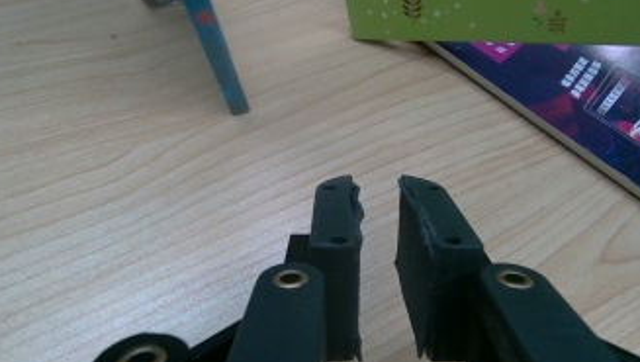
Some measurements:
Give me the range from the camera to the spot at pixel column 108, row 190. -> about 16.5 centimeters
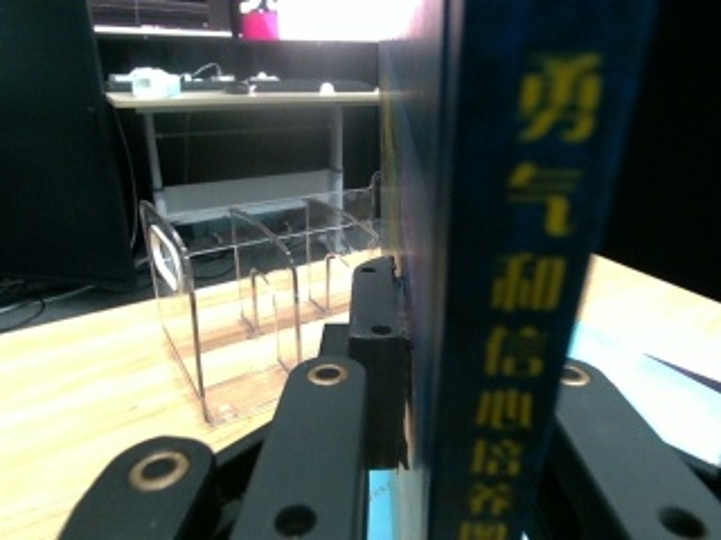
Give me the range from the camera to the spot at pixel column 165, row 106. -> about 133.8 centimeters
